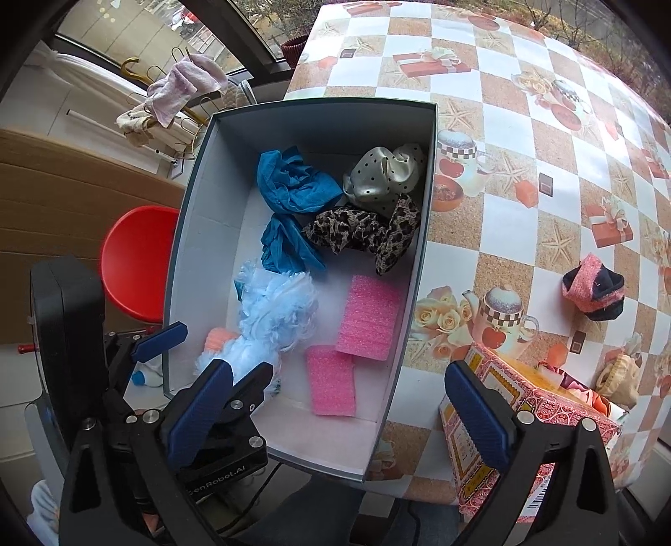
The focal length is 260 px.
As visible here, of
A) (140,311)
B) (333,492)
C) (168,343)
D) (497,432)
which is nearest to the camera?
(497,432)

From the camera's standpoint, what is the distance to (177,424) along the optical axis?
6.4cm

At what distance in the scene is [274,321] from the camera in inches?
7.73

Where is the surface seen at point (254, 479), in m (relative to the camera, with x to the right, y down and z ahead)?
(-0.395, 0.911, 0.928)

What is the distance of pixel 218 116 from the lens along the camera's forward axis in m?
0.19

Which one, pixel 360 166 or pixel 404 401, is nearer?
pixel 360 166

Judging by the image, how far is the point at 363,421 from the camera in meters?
0.25

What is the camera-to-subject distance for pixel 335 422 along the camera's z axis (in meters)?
0.24

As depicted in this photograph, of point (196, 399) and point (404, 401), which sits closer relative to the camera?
point (196, 399)

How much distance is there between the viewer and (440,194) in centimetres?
23.5

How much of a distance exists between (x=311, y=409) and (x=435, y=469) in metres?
0.16

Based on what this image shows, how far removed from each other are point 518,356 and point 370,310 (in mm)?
165

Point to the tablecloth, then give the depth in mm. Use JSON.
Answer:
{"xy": [503, 126], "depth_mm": 211}

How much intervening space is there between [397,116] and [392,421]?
11.29 inches

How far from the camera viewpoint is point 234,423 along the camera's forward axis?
111mm

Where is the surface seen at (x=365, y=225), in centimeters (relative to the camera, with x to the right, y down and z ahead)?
(2.2, -4.9, 20.0)

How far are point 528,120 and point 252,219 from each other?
36.3cm

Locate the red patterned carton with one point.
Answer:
(562, 413)

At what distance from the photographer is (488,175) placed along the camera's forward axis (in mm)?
220
